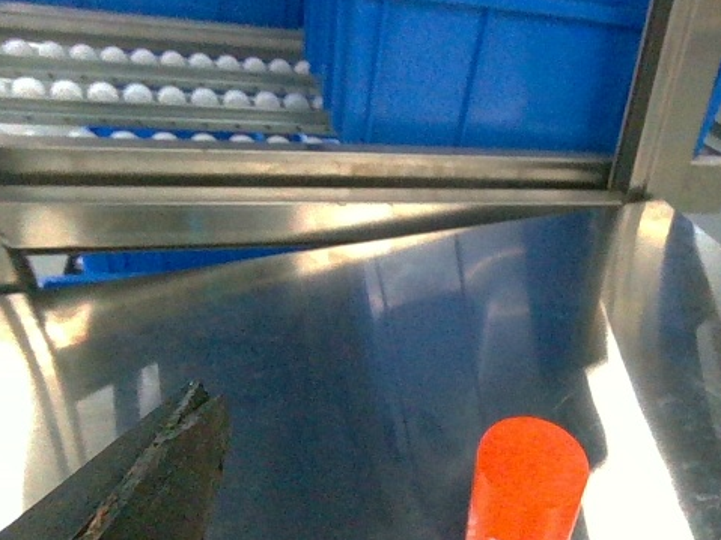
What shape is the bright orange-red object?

It looks like an upright rounded column with a domed top.

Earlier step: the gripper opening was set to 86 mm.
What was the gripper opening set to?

86 mm

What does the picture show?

A shiny metal work surface with a bright orange-red object and a dark rough object at its near edge, and metal rails with rows of white round things and blue containers or panels behind.

What's the depth to the point near column 526, row 510? A rough figure will do.

24 cm

